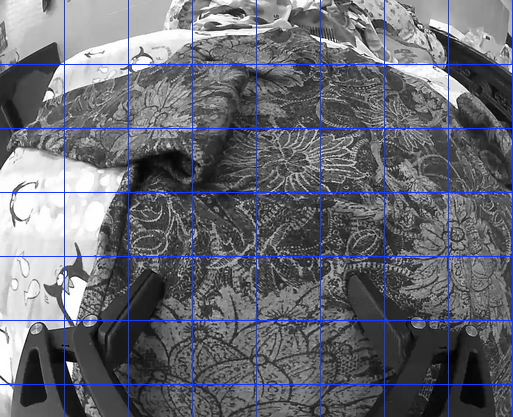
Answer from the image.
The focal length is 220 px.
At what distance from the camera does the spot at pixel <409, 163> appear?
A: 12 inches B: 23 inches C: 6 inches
C
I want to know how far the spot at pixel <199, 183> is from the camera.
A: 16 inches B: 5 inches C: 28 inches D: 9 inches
B
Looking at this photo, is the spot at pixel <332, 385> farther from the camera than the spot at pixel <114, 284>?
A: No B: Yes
A
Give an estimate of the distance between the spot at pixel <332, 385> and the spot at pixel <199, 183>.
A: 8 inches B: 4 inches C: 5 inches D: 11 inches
C
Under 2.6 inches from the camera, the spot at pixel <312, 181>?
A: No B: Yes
A
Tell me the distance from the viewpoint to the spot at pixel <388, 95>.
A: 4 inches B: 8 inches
B
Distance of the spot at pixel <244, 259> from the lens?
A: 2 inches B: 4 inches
B
